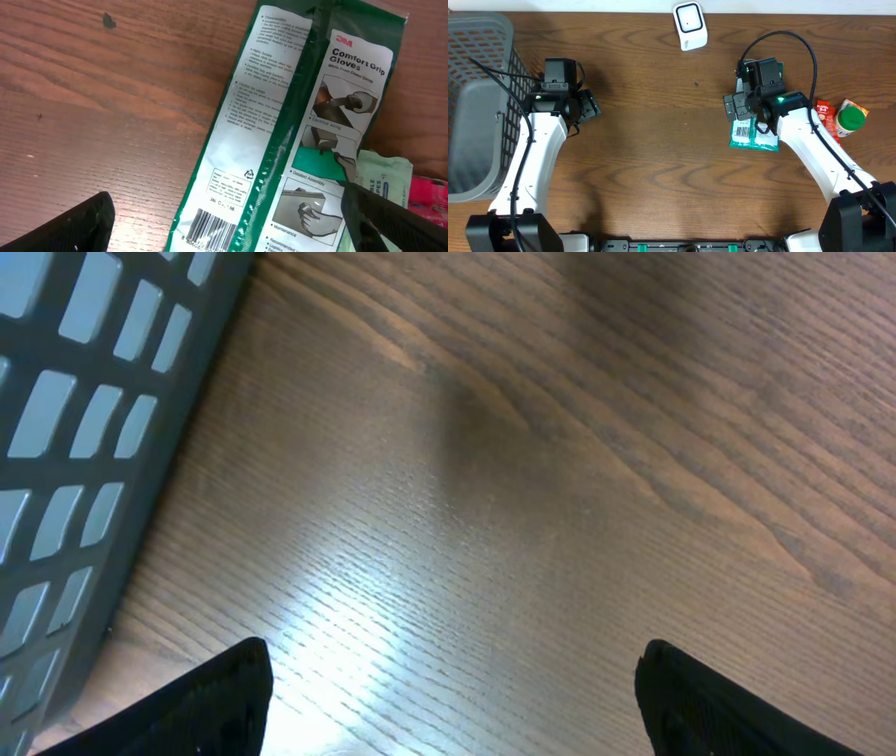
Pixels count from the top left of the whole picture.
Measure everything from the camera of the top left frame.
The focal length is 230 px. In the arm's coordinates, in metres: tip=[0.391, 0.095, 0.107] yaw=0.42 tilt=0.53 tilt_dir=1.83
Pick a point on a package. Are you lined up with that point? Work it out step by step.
Package: at (280, 140)
Spot straight below the gripper: (211, 176)
Offset right in the image ≈ 0.059 m
Offset up in the image ≈ 0.032 m
Image right, in the arm's axes = (cos(yaw), sin(yaw)) = (cos(0.42), sin(0.42)) = (0.913, 0.408)
Image up, in the arm's axes = (-sin(yaw), cos(yaw)) = (-0.408, 0.913)
Move = offset right · image right + offset up · image up = 0.059 · (0.913, 0.408) + 0.032 · (-0.408, 0.913) = (0.041, 0.053) m
Goal = tip + move = (0.391, 0.095) + (0.041, 0.053) = (0.432, 0.148) m
Distance to move = √(0.041² + 0.053²) = 0.067 m
Lined up (within 0.02 m)? 0.067 ≥ 0.02, so no
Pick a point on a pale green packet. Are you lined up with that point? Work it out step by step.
Pale green packet: at (385, 174)
Spot straight below the gripper: (211, 176)
Offset right in the image ≈ 0.148 m
Offset up in the image ≈ 0.003 m
Image right, in the arm's axes = (cos(yaw), sin(yaw)) = (cos(0.42), sin(0.42)) = (0.913, 0.408)
Image up, in the arm's axes = (-sin(yaw), cos(yaw)) = (-0.408, 0.913)
Move = offset right · image right + offset up · image up = 0.148 · (0.913, 0.408) + 0.003 · (-0.408, 0.913) = (0.134, 0.063) m
Goal = tip + move = (0.391, 0.095) + (0.134, 0.063) = (0.525, 0.158) m
Distance to move = √(0.134² + 0.063²) = 0.148 m
Lined up (within 0.02 m)? 0.148 ≥ 0.02, so no
